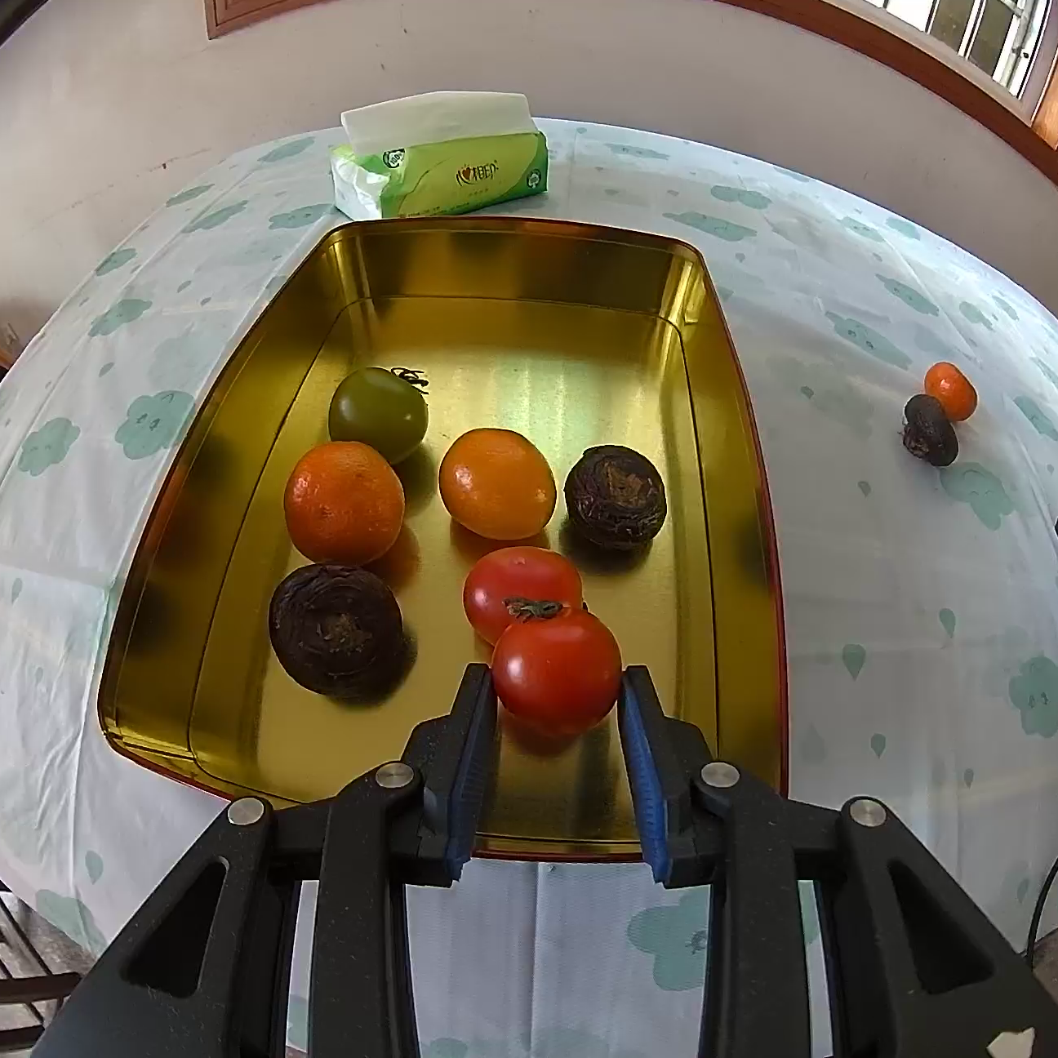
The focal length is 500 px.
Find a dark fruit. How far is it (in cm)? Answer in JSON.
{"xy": [612, 488], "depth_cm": 15.9}
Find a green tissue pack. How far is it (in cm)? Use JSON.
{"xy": [431, 153], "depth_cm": 23.3}
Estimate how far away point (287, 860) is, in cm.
6.1
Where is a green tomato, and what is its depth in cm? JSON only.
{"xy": [377, 411], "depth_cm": 15.9}
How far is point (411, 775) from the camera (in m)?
0.08
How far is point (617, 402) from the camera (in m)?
0.21
